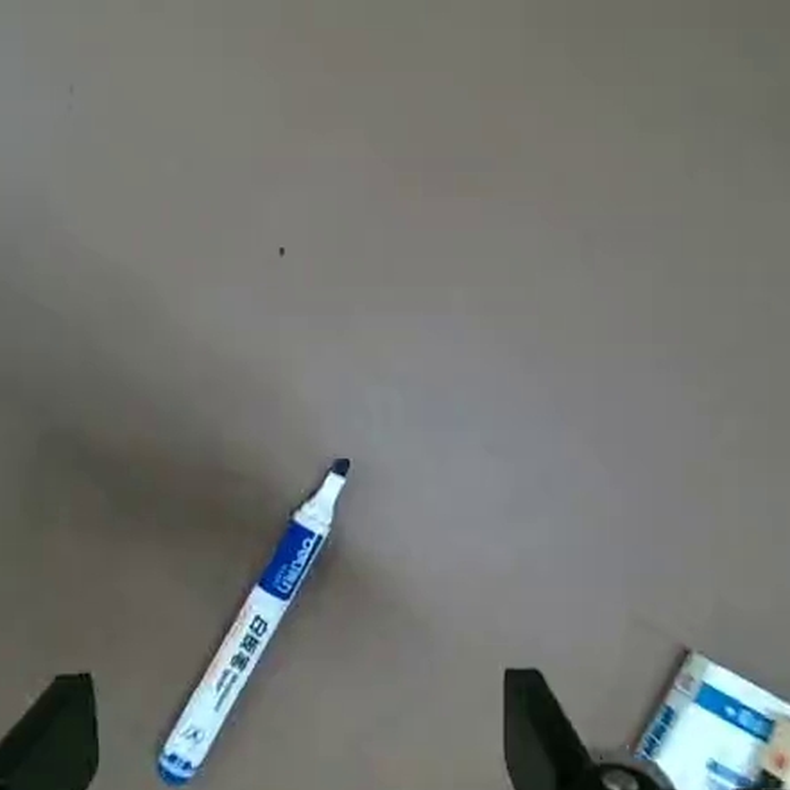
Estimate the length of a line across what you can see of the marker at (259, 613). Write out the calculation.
Real size ≈ 13.7 cm
Edges: (166, 782), (346, 460)
Apparent size = √((346 - 166)² + (782 - 460)²) = 369 px
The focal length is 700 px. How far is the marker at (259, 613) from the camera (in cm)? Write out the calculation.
Depth = focal length · real size / apparent size = 700 · 13.7 / 369 = 26.0 cm
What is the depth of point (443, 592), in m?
0.274
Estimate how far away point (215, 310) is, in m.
0.270
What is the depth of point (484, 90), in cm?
27.9
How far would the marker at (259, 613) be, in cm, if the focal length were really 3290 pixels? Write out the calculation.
Depth = focal length · real size / apparent size = 3290 · 13.7 / 369 = 122.1 cm
